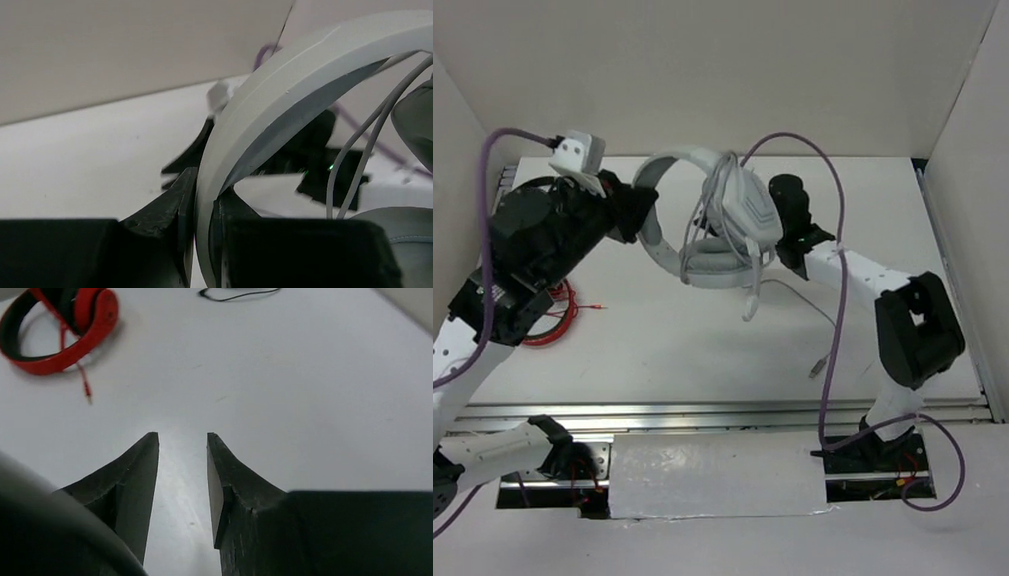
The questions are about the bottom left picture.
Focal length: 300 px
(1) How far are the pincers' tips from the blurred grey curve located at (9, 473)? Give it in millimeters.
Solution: about 314 mm
